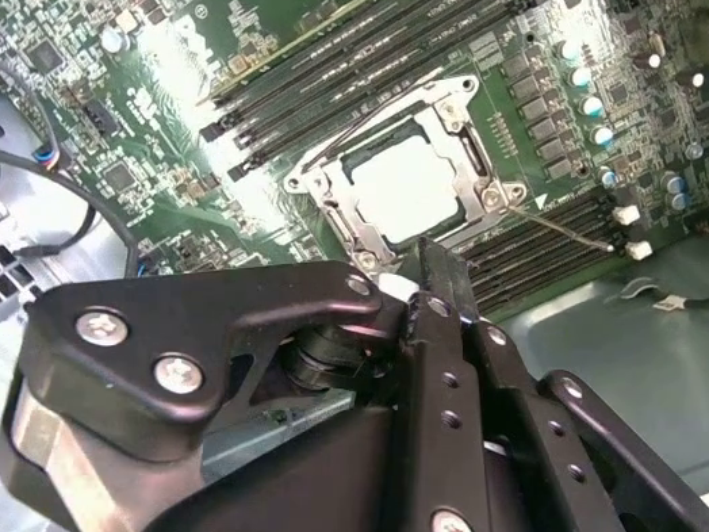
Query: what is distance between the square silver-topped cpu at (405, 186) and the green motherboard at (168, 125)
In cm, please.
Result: That's roughly 12 cm.
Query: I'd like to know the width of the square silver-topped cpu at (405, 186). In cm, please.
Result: 5 cm
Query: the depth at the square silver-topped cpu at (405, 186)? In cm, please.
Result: 26 cm.
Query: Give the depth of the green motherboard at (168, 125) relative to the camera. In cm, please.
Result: Maybe 25 cm.
